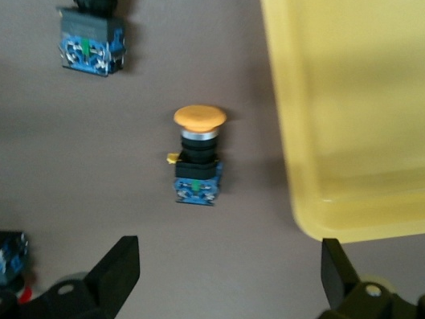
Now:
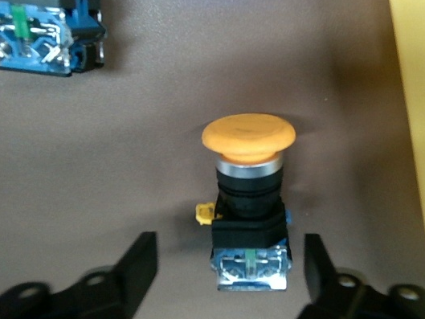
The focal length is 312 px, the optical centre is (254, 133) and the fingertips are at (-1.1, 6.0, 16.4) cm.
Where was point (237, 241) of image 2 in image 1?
[188, 174]
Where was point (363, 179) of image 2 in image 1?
[266, 150]
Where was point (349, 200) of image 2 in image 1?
[258, 161]
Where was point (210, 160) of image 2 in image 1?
[178, 129]
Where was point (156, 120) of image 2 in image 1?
[150, 103]
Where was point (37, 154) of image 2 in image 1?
[77, 115]
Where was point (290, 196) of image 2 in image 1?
[224, 155]
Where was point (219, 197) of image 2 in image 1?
[182, 150]
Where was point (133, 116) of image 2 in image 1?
[137, 99]
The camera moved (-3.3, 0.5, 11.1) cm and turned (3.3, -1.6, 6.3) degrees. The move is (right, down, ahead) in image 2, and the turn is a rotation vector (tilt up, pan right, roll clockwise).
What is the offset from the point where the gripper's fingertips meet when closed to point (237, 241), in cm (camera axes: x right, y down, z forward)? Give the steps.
Match in image 1: (188, 174)
Lens distortion: small
With the camera's turn undone = (188, 174) rotated by (-3.3, 1.6, -6.3) degrees = (202, 199)
Parallax in y = 199 - 241 = -42 px
Pixels from centre = 199 - 133 = 66 px
Depth = (focal length * move down - pixels from centre * move ahead) / parallax = (312 * 0.5 - 66 * 11.1) / (-42) = (156 - 732.6) / (-42) = -576.6 / (-42) = 13.7 cm
Right of the camera = (x - centre x) * depth / focal length = (237 - 254) * 13.7 / 312 = -0.7 cm
Down from the camera = (y - centre y) * depth / focal length = (241 - 133) * 13.7 / 312 = 4.7 cm
Offset = (right, down, depth) - fingertips = (-0.7, 4.7, 13.7) - (-1.1, 6.0, 16.4) = (0.4, -1.3, -2.7) cm
Between the fingers? maybe
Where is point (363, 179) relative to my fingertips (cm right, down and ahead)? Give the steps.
Match in image 1: (266, 150)
Lens distortion: small
With the camera's turn undone = (266, 150) rotated by (-3.3, 1.6, -6.3) degrees = (278, 166)
Parallax in x = 278 - 363 = -85 px
Pixels from centre = 278 - 254 = 24 px
Depth = (focal length * move right - pixels from centre * move ahead) / parallax = (312 * (-3.3) - 24 * 11.1) / (-85) = (-1029.6 - 266.4) / (-85) = -1296 / (-85) = 15.2 cm
Right of the camera = (x - centre x) * depth / focal length = (363 - 254) * 15.2 / 312 = 5.3 cm
Down from the camera = (y - centre y) * depth / focal length = (179 - 133) * 15.2 / 312 = 2.2 cm
Offset = (right, down, depth) - fingertips = (5.3, 2.2, 15.2) - (-1.1, 6.0, 16.4) = (6.4, -3.8, -1.2) cm
Between the fingers? no
